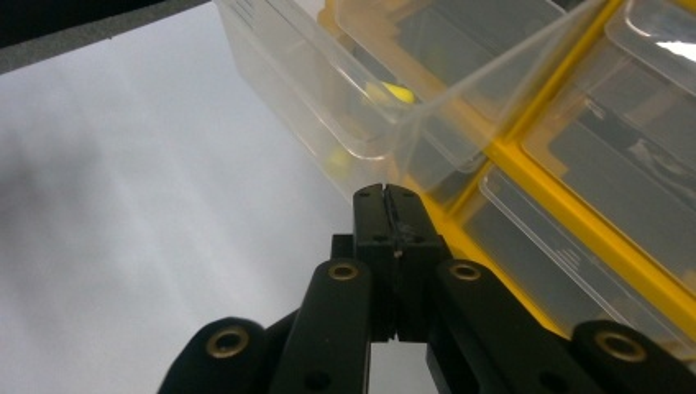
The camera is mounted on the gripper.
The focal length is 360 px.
Q1. Less than 210 mm between the lens and the surface at (613,169)? (Y/N)
A1. Y

Q2. In the actual world, the surface at (575,148) is how far from the surface at (549,51)?
A2. 51 mm

Q3. 200 mm — is the surface at (189,81) closer than that to the camera? (Y/N)
A3. N

Q4. Guess how far the surface at (575,148) is from the lens.
A4. 152 mm

